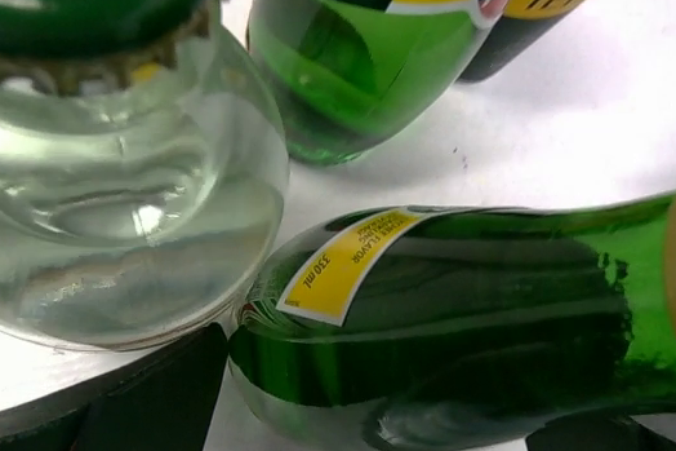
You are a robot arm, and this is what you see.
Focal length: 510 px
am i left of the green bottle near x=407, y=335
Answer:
Yes.
